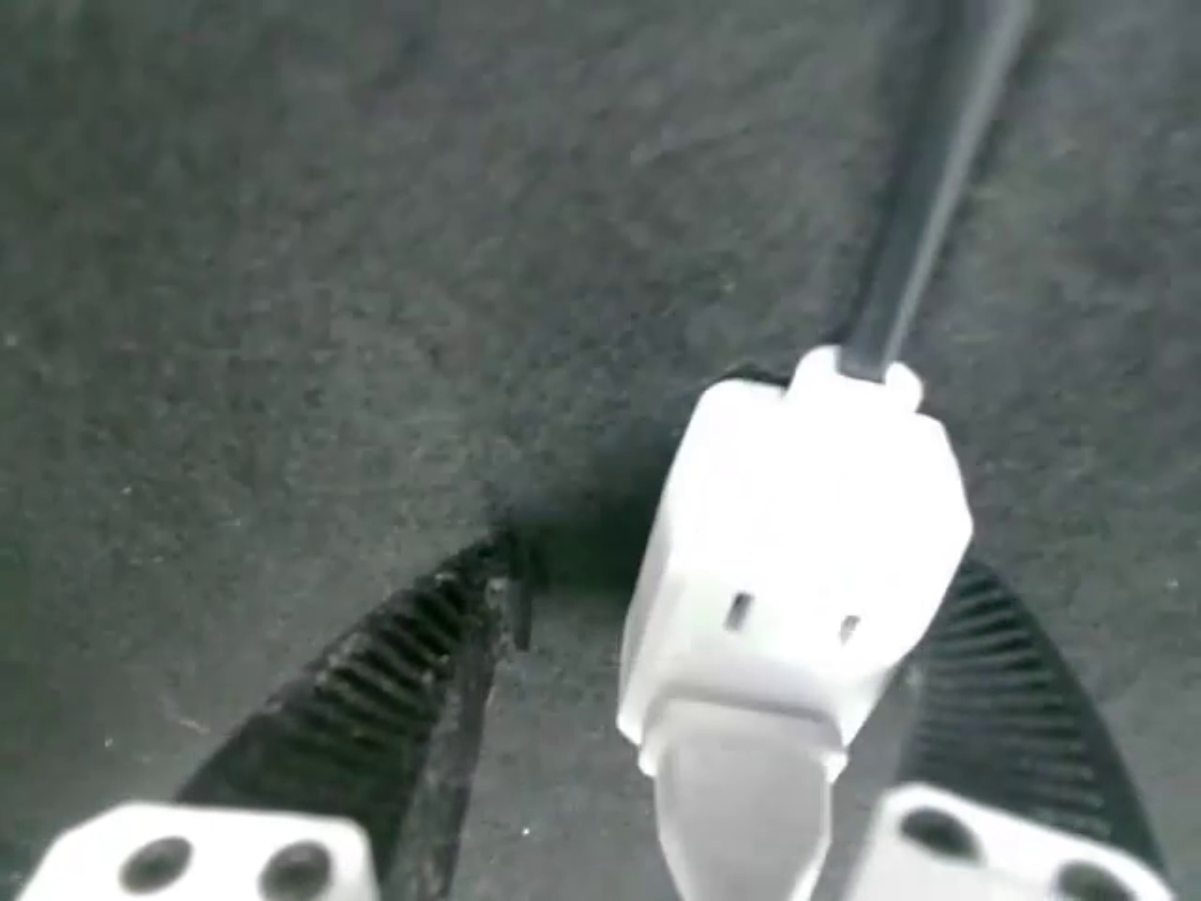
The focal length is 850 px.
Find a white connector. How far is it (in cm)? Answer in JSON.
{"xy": [811, 535], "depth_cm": 10.0}
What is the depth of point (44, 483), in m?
0.116
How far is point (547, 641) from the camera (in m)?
0.129
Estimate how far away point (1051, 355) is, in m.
0.092
